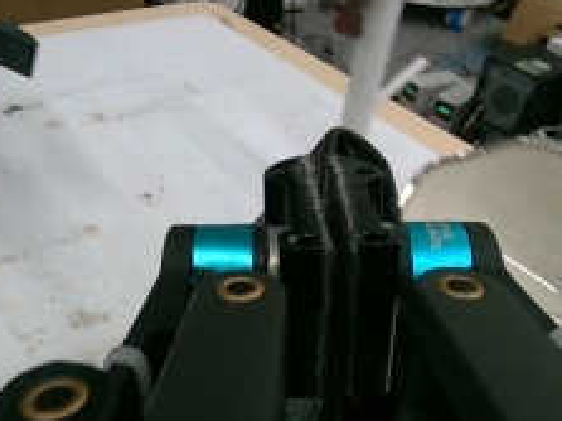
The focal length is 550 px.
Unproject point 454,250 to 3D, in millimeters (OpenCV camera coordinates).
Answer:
(29, 7, 91)

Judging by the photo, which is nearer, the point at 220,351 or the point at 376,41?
the point at 220,351

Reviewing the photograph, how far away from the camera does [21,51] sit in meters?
0.33

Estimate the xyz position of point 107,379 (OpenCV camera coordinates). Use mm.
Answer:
(-19, 19, 60)

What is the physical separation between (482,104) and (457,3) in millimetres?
1406

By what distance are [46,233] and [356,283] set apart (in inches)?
12.07

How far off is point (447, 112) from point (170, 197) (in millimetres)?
1525

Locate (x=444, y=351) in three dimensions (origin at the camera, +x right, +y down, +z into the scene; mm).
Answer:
(20, 17, 66)

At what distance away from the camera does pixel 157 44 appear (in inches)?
23.96

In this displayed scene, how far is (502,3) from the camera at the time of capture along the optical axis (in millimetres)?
2978

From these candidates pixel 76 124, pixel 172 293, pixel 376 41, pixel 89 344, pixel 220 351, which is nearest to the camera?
pixel 220 351

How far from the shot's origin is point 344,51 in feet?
8.11

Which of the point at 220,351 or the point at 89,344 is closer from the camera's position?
the point at 220,351

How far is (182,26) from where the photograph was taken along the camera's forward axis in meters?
0.66

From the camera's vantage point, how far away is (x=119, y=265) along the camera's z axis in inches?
13.10

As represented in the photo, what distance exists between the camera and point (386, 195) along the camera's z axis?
103 mm

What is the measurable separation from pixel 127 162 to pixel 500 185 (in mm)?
267

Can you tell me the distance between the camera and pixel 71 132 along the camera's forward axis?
444 mm

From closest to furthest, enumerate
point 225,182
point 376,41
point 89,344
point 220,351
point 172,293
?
point 220,351 → point 172,293 → point 89,344 → point 376,41 → point 225,182

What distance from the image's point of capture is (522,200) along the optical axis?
308mm

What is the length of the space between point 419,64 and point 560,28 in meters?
1.58

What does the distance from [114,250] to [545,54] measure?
1610mm
